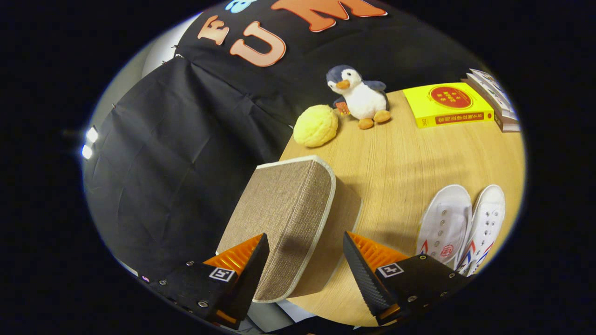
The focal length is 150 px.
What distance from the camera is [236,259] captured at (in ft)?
0.289

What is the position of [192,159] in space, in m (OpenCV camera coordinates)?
(-0.626, -0.089, 0.700)

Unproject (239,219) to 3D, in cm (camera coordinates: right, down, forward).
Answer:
(-12.7, 10.4, 27.2)

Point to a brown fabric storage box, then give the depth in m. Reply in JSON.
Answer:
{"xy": [284, 204], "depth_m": 0.206}

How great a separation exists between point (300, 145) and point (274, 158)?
428 millimetres

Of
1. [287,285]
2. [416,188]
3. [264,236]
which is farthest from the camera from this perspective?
[416,188]

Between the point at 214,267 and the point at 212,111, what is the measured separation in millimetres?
1024

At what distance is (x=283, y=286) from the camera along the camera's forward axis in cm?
15.6

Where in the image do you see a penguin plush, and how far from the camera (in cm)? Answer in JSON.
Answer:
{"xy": [361, 95], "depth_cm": 34.2}

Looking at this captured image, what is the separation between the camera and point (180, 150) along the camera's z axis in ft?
2.147

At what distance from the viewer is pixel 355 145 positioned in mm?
406

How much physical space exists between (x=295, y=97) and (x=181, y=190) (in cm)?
88.8

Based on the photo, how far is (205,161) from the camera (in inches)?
29.46

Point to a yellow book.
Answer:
[447,104]

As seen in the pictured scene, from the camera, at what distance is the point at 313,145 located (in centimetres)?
49.8

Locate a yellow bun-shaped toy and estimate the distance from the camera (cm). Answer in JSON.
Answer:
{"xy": [315, 125], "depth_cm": 43.5}

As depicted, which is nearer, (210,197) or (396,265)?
(396,265)

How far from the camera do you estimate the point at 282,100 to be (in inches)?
33.22

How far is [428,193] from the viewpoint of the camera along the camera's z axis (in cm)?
21.0

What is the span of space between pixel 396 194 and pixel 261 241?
0.261 m

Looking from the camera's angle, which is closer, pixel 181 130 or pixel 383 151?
pixel 383 151
